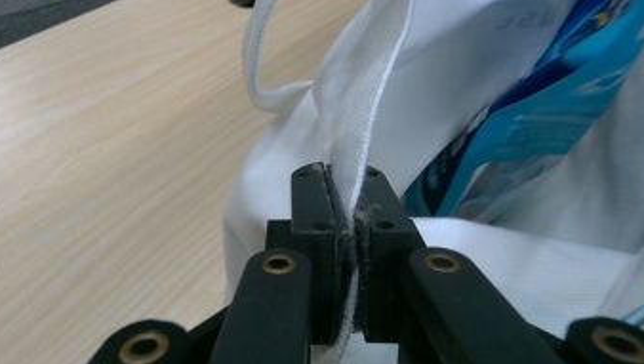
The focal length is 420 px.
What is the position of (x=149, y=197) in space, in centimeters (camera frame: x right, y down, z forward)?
(-13.6, 1.2, 32.0)

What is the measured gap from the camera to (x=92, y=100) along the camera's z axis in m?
0.366

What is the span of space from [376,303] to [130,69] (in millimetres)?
396

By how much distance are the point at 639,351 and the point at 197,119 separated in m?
0.361

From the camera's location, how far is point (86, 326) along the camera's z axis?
25.9 cm

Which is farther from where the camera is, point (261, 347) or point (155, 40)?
point (155, 40)

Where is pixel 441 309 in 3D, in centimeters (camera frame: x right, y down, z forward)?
(1.7, 1.9, 6.2)

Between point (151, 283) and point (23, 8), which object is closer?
point (151, 283)

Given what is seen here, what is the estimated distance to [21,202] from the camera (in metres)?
0.298

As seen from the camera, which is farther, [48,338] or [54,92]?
[54,92]

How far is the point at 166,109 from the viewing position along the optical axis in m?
0.374

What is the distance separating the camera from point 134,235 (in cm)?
30.0

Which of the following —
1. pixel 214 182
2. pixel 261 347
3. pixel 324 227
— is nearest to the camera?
pixel 261 347

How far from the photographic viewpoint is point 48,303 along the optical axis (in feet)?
0.861

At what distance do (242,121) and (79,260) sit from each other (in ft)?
0.584

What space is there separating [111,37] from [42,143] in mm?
150

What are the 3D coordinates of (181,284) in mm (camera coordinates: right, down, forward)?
(-98, 72, 286)

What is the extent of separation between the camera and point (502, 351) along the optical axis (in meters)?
0.055

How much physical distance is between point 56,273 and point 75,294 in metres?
0.022

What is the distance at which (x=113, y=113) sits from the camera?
14.20 inches

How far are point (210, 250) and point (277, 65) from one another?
21.9 centimetres

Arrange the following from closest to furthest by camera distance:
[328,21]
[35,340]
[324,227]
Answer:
[324,227] → [35,340] → [328,21]

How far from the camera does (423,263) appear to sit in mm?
73
